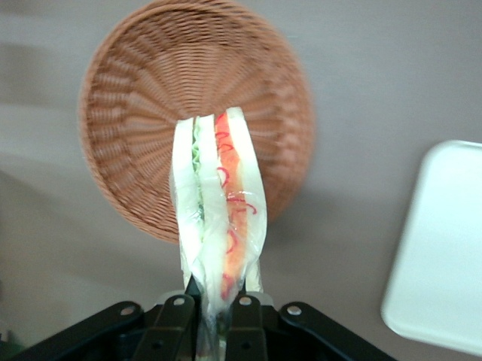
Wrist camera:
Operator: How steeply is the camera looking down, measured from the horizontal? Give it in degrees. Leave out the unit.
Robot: 75
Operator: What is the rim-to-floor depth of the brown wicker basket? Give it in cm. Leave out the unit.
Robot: 4.9
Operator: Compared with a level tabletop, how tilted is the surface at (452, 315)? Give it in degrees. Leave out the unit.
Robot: 0
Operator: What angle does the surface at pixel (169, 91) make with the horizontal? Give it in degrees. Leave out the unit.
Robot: 2
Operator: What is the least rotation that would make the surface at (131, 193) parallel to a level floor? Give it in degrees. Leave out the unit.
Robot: 57
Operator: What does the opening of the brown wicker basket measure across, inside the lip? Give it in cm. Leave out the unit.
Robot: 26.9
